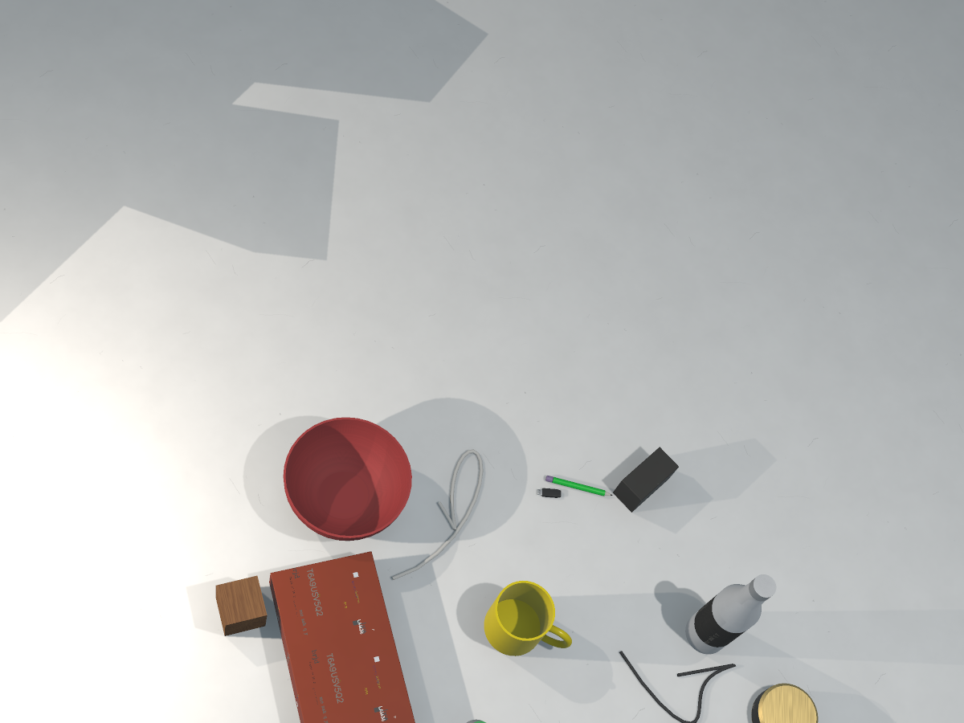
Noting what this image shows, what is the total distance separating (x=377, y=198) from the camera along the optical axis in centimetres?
216.4

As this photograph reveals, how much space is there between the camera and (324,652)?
180.4cm

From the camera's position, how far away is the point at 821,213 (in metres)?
2.304

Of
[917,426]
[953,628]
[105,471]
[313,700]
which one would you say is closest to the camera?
[313,700]

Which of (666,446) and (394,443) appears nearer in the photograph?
(394,443)

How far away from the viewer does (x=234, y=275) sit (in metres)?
2.063

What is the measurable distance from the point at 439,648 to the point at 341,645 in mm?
143

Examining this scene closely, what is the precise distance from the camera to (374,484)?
195.4 centimetres

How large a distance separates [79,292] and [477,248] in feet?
1.952

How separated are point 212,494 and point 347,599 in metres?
0.244

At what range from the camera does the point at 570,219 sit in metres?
2.211

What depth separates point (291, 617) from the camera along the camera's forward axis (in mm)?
1816

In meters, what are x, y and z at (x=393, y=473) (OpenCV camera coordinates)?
(-0.123, 0.155, 1.939)

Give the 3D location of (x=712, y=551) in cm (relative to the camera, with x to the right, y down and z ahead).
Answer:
(33.0, 27.3, 200.9)

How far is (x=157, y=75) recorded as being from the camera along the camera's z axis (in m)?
2.190

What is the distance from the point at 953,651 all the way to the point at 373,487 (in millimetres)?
863

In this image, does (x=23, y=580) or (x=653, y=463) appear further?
(x=653, y=463)
